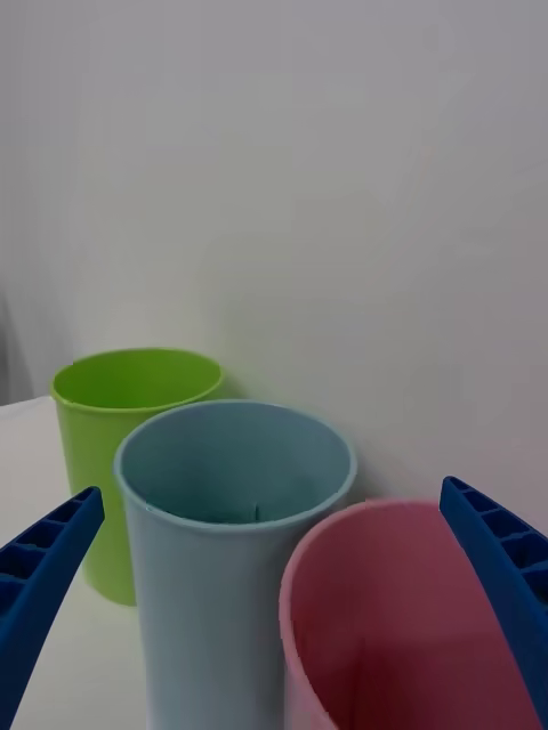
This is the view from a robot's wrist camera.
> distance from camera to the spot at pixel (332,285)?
~35.6 centimeters
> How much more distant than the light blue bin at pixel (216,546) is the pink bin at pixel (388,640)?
~3.7 centimeters
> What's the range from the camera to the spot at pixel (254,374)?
~45.9 centimeters
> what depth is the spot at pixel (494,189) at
~25.0 centimeters
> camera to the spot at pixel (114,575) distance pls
~43.5 centimeters
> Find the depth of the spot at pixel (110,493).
~39.5 centimeters
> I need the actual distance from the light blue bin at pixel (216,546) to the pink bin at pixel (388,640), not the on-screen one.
~13.5 centimeters
